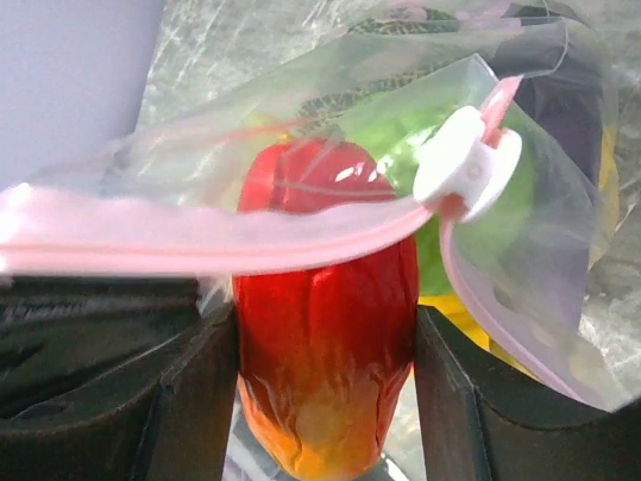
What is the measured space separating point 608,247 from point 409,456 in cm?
21.4

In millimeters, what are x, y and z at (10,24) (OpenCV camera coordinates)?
(-299, -209, 517)

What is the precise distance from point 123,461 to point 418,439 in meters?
0.344

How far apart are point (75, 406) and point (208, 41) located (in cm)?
49.8

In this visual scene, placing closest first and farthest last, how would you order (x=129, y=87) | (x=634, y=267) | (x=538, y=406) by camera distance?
1. (x=538, y=406)
2. (x=634, y=267)
3. (x=129, y=87)

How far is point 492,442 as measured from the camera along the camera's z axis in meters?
0.068

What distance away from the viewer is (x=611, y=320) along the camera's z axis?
0.282 meters

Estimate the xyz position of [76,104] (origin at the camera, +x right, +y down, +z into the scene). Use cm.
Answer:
(-27.4, -15.3, 59.8)

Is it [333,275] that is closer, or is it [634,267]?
[333,275]

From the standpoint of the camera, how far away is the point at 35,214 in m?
0.091

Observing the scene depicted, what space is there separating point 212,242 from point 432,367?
0.056 m

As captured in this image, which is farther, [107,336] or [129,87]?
[129,87]

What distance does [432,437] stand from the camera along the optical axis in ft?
0.383

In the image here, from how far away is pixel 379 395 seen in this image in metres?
0.137

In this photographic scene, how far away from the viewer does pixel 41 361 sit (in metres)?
0.106

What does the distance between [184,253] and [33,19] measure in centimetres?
54.9

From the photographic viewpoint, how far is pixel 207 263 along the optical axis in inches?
3.74

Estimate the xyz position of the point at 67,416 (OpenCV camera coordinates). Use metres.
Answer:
(-0.034, 0.024, 0.072)

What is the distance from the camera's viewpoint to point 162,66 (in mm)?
579

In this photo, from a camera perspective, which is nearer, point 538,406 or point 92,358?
point 538,406

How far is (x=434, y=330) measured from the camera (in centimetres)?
11.7

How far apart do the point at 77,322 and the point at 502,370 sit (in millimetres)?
83

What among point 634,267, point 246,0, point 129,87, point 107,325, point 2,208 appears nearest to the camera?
point 2,208
